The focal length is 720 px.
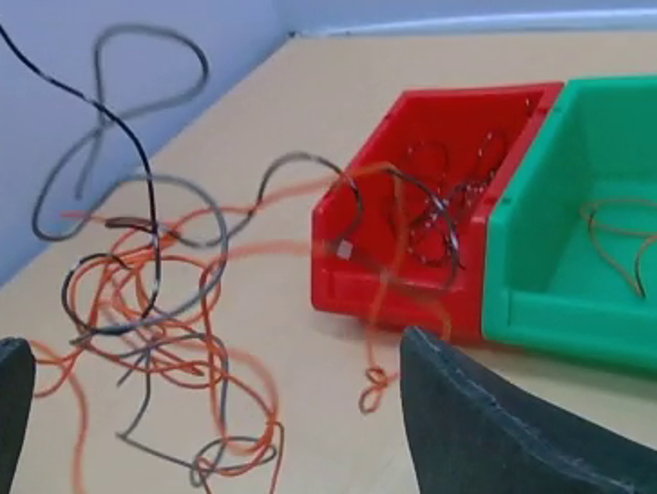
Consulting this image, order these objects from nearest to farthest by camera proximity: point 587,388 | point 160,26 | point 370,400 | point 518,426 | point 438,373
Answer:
point 518,426 → point 438,373 → point 587,388 → point 370,400 → point 160,26

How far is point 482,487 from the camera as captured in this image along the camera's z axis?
0.104 meters

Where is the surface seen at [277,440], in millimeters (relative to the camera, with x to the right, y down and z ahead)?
(-32, 119, 439)

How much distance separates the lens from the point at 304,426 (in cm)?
44.1

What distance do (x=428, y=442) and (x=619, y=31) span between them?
62.3cm

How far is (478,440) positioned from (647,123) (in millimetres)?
414

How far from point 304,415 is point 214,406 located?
70 millimetres

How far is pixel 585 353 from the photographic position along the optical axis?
38.3cm

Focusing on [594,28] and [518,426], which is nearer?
[518,426]

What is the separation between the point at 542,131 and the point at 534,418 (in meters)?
0.374

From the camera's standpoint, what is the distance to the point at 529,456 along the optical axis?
0.088m

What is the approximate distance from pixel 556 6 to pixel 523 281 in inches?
16.25

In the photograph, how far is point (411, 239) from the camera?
52.8 centimetres

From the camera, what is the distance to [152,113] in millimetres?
861

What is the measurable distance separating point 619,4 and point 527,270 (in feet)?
1.255

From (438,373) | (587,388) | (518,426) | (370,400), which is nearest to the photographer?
(518,426)

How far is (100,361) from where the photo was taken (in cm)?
56.1

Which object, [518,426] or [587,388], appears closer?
[518,426]

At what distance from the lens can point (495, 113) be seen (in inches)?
20.34

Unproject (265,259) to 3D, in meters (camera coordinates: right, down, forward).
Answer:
(-0.053, 0.011, 0.588)

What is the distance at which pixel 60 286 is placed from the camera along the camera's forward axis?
2.214 feet

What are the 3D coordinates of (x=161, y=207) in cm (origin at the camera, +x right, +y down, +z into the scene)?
(-17.2, -4.1, 72.5)

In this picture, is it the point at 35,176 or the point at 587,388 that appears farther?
the point at 35,176
